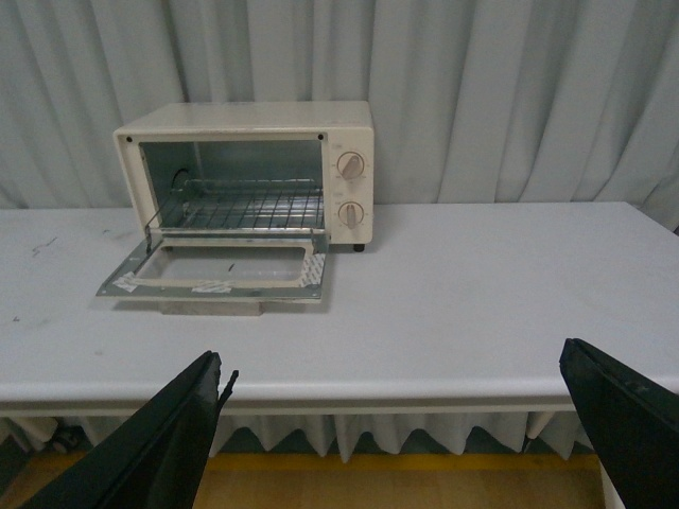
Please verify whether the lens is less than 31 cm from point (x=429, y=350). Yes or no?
No.

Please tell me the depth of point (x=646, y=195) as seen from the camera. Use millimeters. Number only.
782

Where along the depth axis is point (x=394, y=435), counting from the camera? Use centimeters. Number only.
103.3

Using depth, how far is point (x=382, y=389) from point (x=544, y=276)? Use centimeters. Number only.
33.4

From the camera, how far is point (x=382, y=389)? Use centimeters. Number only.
43.7

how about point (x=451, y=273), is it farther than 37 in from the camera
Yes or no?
No.

